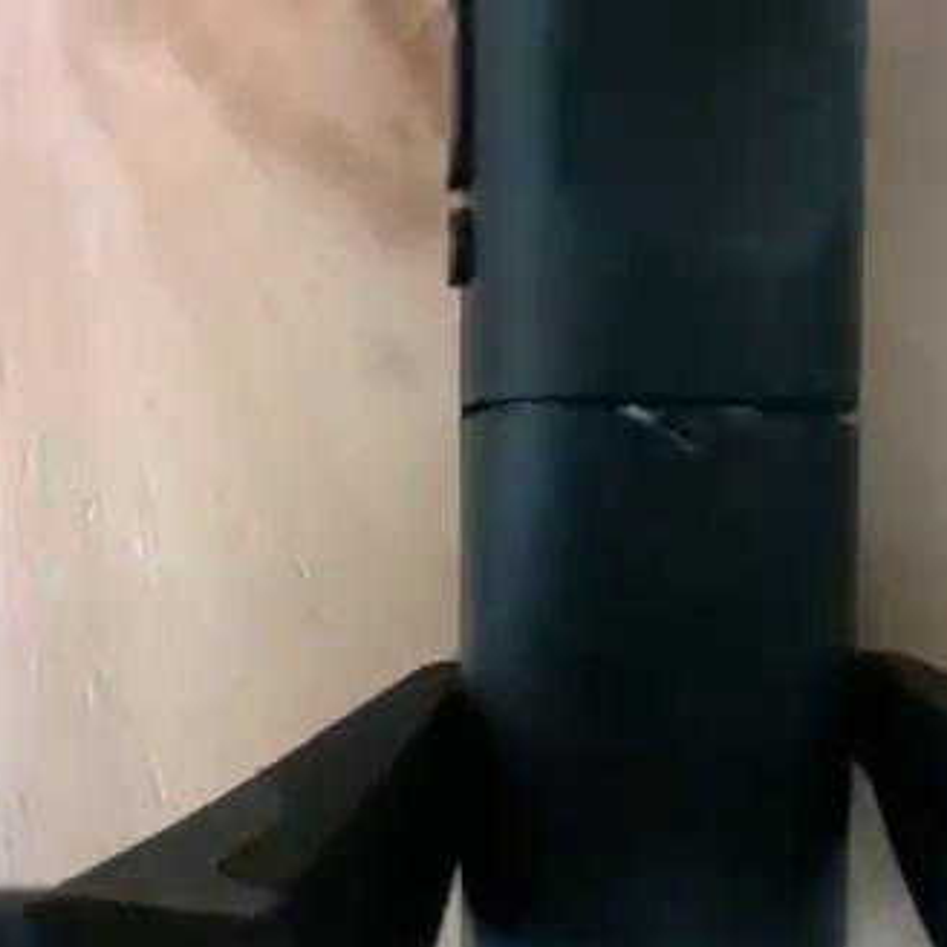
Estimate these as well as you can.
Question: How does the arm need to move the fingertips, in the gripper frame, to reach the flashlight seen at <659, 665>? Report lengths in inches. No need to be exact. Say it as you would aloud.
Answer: zero inches left, one inch up, one inch back

